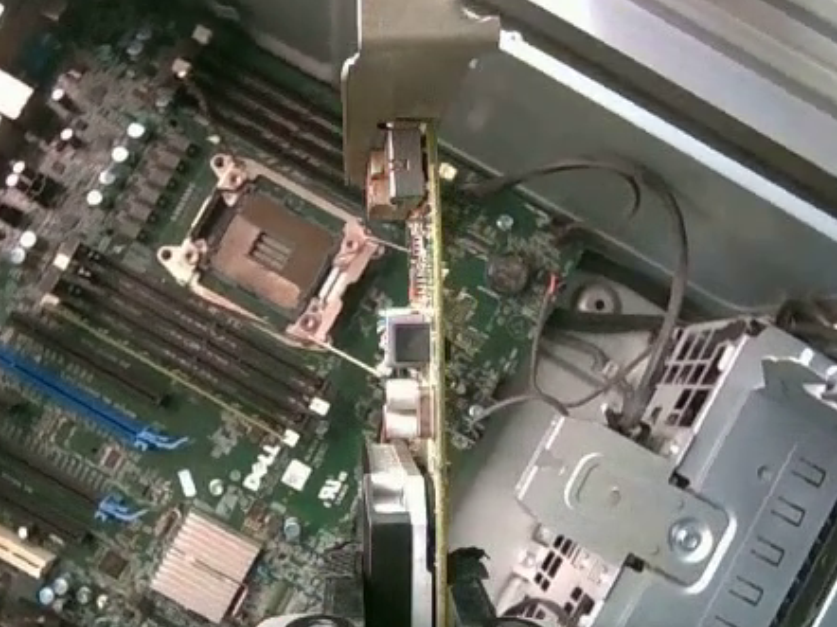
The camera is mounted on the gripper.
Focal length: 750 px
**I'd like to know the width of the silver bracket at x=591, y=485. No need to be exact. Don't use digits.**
five centimetres

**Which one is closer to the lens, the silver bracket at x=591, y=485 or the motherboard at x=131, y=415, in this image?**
the silver bracket

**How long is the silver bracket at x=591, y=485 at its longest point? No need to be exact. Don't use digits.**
nine centimetres

